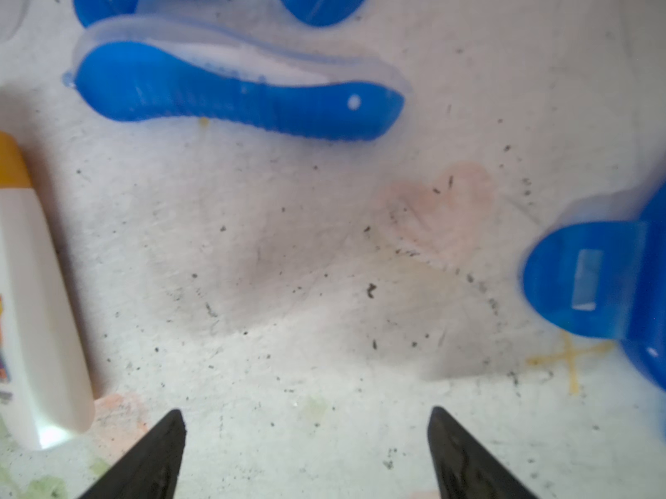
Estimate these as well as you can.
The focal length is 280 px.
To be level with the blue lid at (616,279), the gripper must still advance 0.012 m.
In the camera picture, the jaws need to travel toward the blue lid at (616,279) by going up.
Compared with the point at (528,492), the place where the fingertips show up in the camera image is higher.
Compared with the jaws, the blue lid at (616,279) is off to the right.
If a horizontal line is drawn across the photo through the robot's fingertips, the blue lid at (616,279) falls above it.
